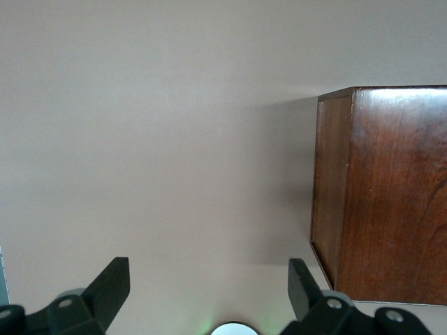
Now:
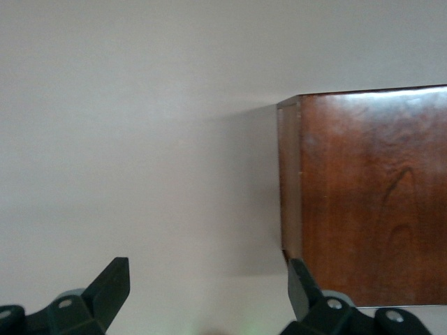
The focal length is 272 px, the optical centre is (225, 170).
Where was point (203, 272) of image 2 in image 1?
[230, 257]
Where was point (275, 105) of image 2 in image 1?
[317, 98]
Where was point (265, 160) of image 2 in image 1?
[301, 152]
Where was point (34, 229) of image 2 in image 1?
[71, 204]
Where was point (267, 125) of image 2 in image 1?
[307, 117]
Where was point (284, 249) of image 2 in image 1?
[313, 241]
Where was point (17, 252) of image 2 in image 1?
[54, 224]
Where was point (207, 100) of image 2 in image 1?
[248, 88]
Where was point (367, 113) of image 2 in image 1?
[423, 109]
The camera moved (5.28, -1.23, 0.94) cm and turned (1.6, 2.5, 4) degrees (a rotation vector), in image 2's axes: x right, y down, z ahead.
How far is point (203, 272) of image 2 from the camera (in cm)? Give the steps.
Same point in image 1: (230, 257)
Lens distortion: small
Corrected for the turn = (230, 257) rotated by (-1.6, -2.5, -4) degrees = (225, 265)
Shift in x = 225 - 203 = 22 px
Pixels from centre = 225 - 225 = 0 px
Depth = (focal length * move right - pixels from centre * move ahead) / shift = (272 * 5.28 - 0 * 0.94) / 22 = (1436.16 - 0) / 22 = 1436.16 / 22 = 65.3 cm
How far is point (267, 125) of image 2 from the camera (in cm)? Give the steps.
Same point in image 1: (307, 117)
Lens distortion: small
Corrected for the turn = (307, 117) rotated by (-1.6, -2.5, -4) degrees = (290, 120)
Shift in x = 290 - 267 = 23 px
Pixels from centre = 290 - 225 = 65 px
Depth = (focal length * move right - pixels from centre * move ahead) / shift = (272 * 5.28 - 65 * 0.94) / 23 = (1436.16 - 61.1) / 23 = 1375.06 / 23 = 59.8 cm
